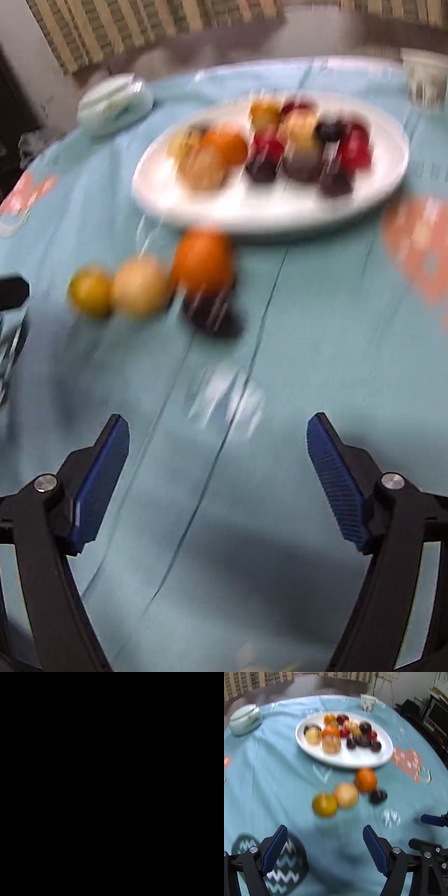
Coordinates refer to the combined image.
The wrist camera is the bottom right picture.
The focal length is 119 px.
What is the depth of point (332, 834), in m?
0.183
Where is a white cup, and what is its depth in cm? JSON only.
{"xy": [367, 703], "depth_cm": 35.8}
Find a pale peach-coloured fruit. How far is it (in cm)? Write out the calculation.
Pixel: (346, 794)
Opposite edges: (341, 782), (352, 807)
Apparent size = √((352 − 341)² + (807 − 782)²) = 27 px
Actual size ≈ 4.5 cm
Depth = focal length × actual size / apparent size = 119 × 4.5 / 27 = 19.8 cm
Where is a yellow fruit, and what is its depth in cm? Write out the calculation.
Pixel: (324, 804)
Opposite edges: (312, 805), (336, 805)
Apparent size = 336 − 312 = 24 px
Actual size ≈ 3.7 cm
Depth = focal length × actual size / apparent size = 119 × 3.7 / 24 = 18.3 cm
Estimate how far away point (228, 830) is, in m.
0.166
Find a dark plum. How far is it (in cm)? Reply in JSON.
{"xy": [378, 796], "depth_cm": 19.1}
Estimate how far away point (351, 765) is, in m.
0.208
